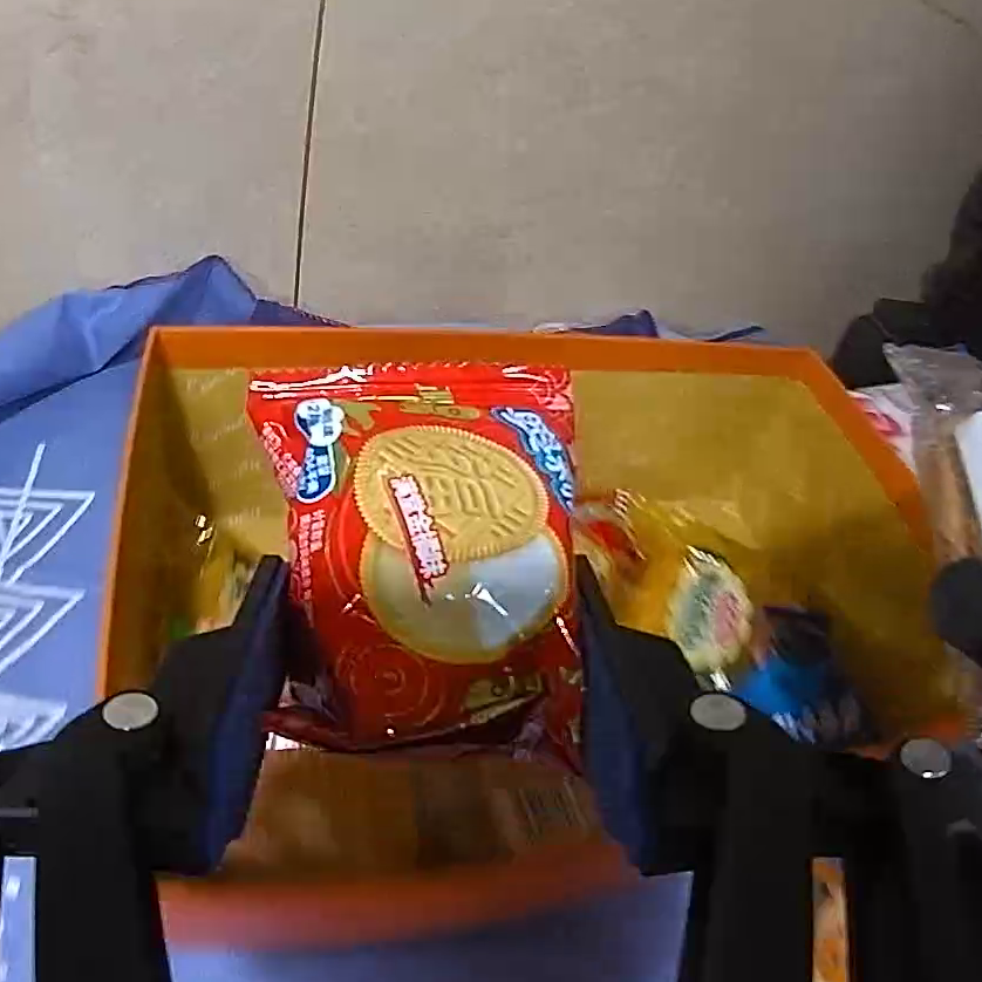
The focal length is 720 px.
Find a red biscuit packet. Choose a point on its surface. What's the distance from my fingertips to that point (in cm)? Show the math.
Where the fingertips would meet: at (420, 586), depth ≈ 13.1 cm
Red biscuit packet: at (429, 485), depth ≈ 11.8 cm
Ahead = object depth - fingertip depth = 11.8 - 13.1 = -1.3 cm
Right of the fingertips ≈ 0.1 cm
Down from the fingertips ≈ -2.0 cm
Straight-line distance = √(ahead² + right² + down²) = √((-1.3)² + 0.1² + (-2.0)²) = 2.4 cm
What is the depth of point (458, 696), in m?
0.11
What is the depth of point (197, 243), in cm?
40.3
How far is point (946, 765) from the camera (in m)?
0.06
